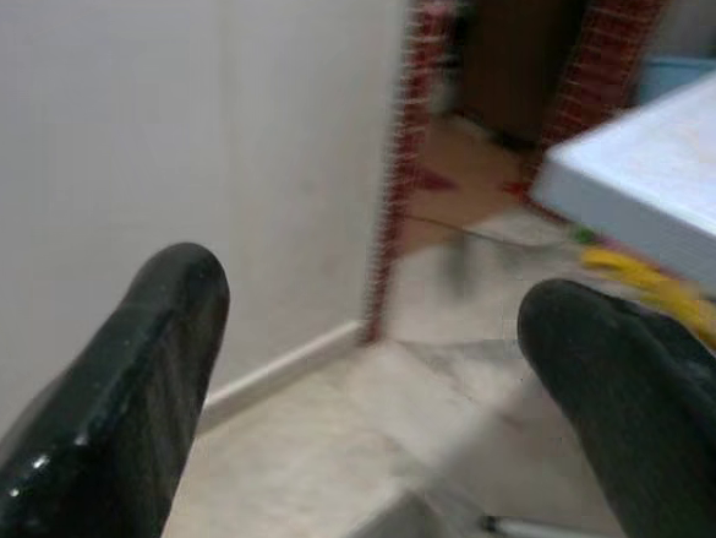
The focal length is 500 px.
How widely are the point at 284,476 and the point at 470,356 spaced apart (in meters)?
0.511

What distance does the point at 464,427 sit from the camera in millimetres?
1015

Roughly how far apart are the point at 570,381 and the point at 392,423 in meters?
0.963

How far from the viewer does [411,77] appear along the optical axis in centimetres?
79.3

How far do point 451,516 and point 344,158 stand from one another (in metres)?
0.645

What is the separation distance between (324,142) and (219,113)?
0.199 metres

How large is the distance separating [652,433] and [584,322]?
0.022 meters

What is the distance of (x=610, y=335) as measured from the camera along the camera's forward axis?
78 mm

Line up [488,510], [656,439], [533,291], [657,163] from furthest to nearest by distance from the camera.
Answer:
1. [488,510]
2. [657,163]
3. [533,291]
4. [656,439]

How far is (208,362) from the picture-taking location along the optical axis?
90mm

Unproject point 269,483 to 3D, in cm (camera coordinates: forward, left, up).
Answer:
(88.9, 15.8, -38.3)

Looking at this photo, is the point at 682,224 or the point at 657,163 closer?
the point at 682,224

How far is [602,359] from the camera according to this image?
0.079 meters

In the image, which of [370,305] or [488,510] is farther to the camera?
[370,305]

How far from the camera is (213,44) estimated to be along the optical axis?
570 mm

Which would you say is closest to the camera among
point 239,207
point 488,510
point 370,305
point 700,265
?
point 700,265

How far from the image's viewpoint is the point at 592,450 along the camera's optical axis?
8.2 centimetres

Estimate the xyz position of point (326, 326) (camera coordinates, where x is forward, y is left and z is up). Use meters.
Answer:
(1.032, 0.067, -0.119)

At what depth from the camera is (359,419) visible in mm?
1004

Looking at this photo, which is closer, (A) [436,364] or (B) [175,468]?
(B) [175,468]

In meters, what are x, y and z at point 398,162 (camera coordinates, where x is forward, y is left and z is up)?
(0.872, -0.070, 0.187)

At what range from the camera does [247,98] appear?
0.641 meters
